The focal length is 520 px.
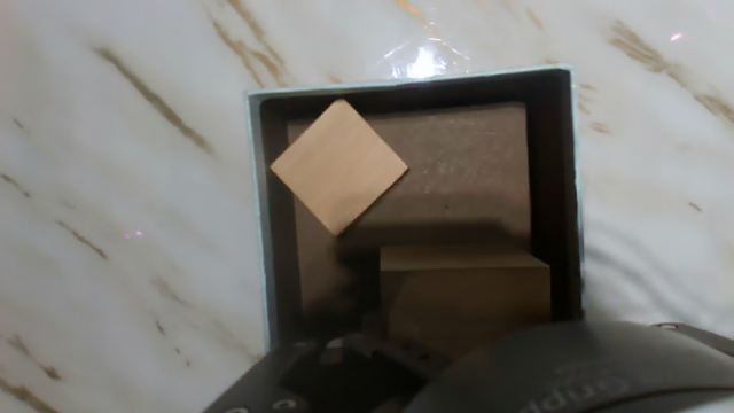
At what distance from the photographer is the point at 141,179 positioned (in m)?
0.312

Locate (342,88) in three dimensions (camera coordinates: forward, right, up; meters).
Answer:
(0.237, -0.015, 0.055)

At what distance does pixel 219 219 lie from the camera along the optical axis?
1.024 ft

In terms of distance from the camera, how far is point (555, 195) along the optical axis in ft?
0.841

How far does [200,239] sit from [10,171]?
0.399 ft

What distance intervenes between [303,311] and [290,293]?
1.23 inches

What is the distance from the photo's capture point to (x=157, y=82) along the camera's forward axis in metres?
0.306

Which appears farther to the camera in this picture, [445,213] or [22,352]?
[22,352]

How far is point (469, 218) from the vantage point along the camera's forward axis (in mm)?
302

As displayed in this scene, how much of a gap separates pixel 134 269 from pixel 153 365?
0.200 feet

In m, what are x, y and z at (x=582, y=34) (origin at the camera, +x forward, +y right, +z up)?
(0.294, 0.117, 0.098)

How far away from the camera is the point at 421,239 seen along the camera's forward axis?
0.305m

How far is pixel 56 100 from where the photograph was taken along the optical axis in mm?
309

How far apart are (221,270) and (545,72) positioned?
212 mm

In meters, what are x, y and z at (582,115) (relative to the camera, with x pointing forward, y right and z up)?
(0.299, 0.119, 0.054)

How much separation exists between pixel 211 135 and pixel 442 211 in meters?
0.143

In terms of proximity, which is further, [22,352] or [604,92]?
[22,352]

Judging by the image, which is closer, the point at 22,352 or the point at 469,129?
the point at 469,129

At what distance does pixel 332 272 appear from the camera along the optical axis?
0.308 m

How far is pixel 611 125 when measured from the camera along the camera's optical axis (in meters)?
0.298

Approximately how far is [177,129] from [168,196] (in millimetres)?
41
